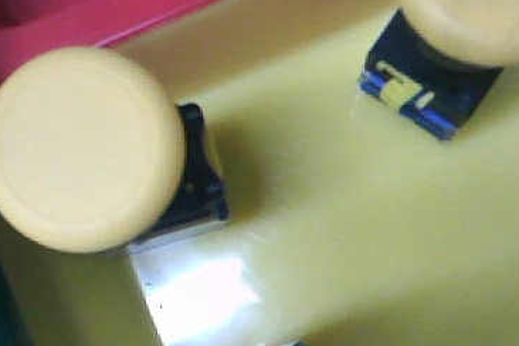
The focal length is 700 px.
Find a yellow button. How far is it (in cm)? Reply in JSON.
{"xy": [81, 135], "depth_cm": 12.9}
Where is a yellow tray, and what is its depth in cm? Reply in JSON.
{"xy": [506, 277], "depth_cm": 19.7}
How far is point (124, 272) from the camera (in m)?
0.205
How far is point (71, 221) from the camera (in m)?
0.129
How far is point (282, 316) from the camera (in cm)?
20.2
